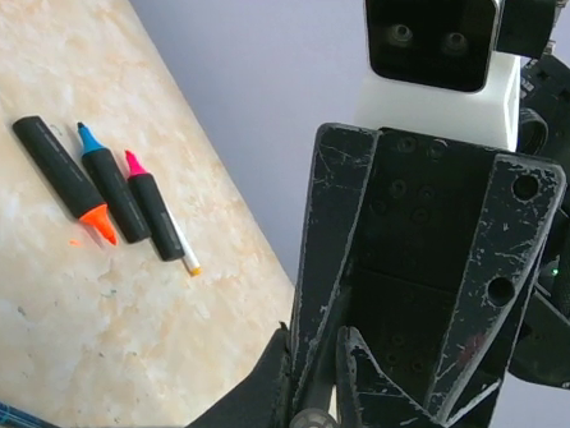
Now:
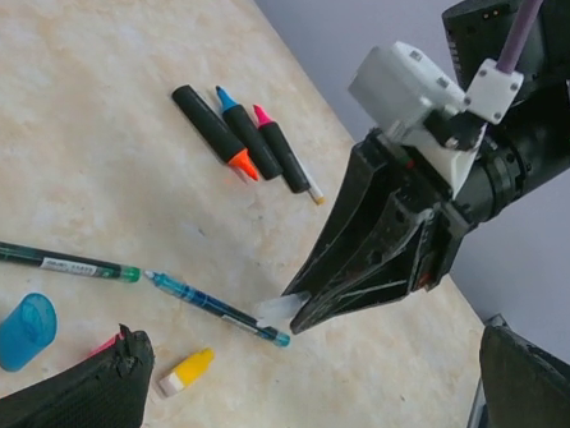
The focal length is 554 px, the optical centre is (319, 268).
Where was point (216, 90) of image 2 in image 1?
[78, 127]
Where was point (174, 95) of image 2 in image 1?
[15, 126]
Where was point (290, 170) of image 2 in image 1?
[162, 233]
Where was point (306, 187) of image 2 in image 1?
[179, 254]
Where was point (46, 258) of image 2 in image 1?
out of view
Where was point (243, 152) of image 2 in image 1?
[101, 208]
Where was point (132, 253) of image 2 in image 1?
out of view
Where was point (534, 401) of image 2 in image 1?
on the gripper
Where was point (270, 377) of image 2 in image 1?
out of view
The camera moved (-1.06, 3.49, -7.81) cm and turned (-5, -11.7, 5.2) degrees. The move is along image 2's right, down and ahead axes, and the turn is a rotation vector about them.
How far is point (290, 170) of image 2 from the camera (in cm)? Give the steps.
In image 1: (162, 233)
Lens distortion: small
Without the rotation = (162, 233) rotated by (5, 11.7, -5.2) degrees = (274, 195)
Shift in y = 195 - 170 = 25 px
Pixels from centre = 195 - 268 = -73 px
Depth = (focal length * move down - pixels from centre * move ahead) / shift = (554 * 3.49 - (-73) * (-7.81)) / 25 = (1933.46 - 570.13) / 25 = 1363.33 / 25 = 54.5 cm
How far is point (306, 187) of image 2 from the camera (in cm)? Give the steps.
In image 1: (179, 254)
Lens distortion: small
Without the rotation = (179, 254) rotated by (5, 11.7, -5.2) degrees = (292, 214)
Shift in y = 214 - 187 = 27 px
Pixels from centre = 214 - 268 = -54 px
Depth = (focal length * move down - pixels from centre * move ahead) / shift = (554 * 3.49 - (-54) * (-7.81)) / 27 = (1933.46 - 421.74) / 27 = 1511.72 / 27 = 56.0 cm
